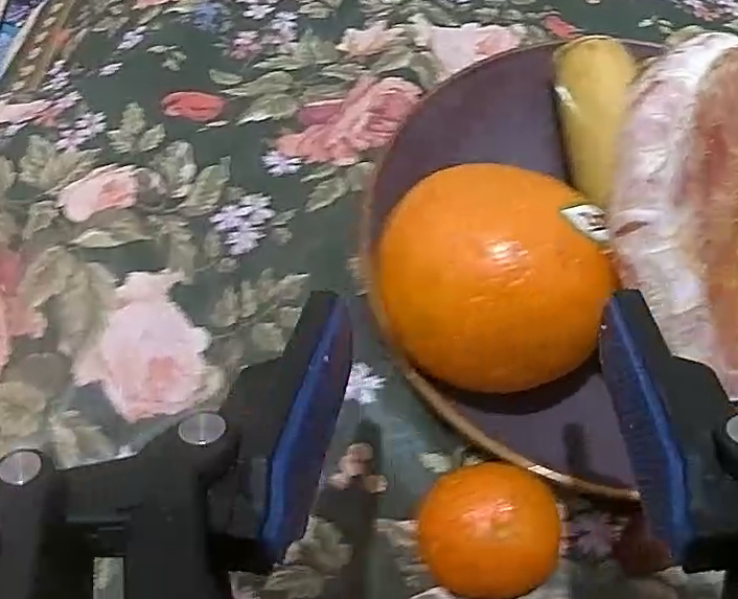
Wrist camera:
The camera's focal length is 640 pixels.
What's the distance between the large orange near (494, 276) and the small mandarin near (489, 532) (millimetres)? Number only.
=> 62
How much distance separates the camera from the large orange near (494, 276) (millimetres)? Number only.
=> 150
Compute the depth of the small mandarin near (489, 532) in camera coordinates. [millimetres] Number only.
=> 145
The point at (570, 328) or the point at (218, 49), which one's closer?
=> point at (570, 328)
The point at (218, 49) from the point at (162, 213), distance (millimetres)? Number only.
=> 124
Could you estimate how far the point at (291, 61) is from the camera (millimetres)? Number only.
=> 297
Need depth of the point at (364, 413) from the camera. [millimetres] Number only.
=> 186
